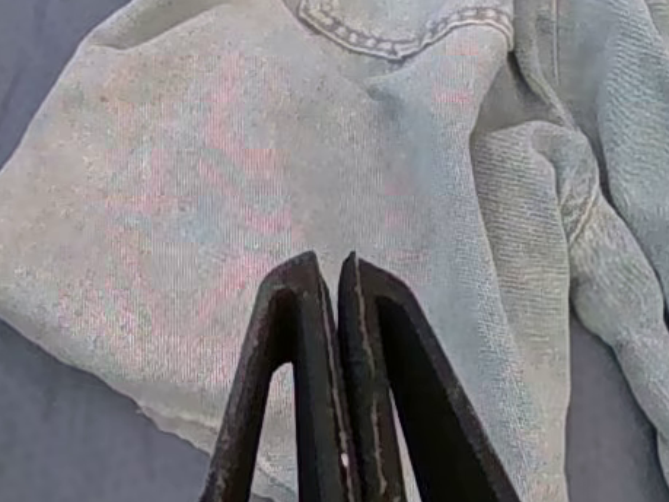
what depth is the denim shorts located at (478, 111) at 36.9 centimeters.
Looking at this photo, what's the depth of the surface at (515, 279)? 34.9 centimeters.
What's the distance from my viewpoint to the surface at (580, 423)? 34.4 centimeters.
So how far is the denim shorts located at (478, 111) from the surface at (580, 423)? 12.3 centimeters.
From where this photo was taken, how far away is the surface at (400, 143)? 36.7 centimeters.
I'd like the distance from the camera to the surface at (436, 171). 35.3 centimeters.
